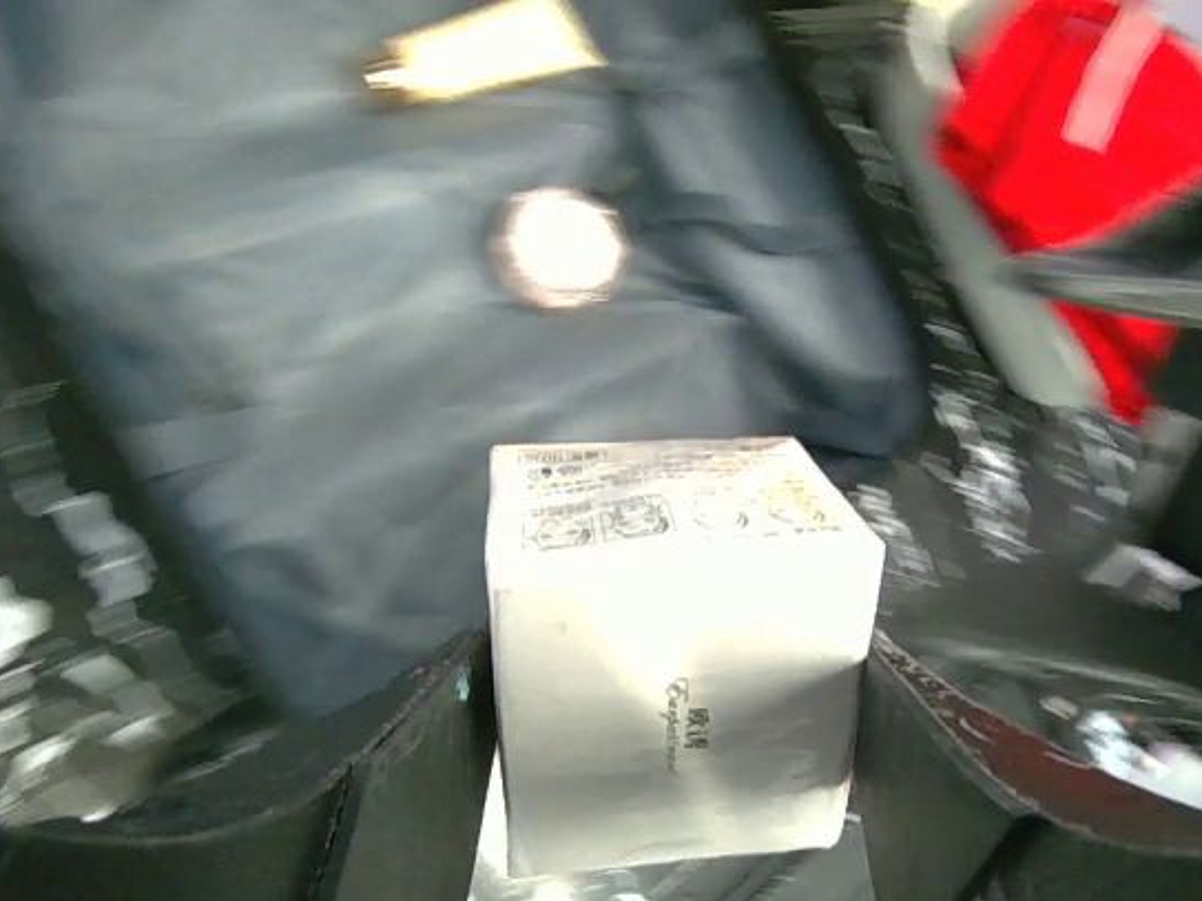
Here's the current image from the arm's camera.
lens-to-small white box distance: 11.9 centimeters
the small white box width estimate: 5.5 centimeters
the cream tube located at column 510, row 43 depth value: 52.7 centimeters
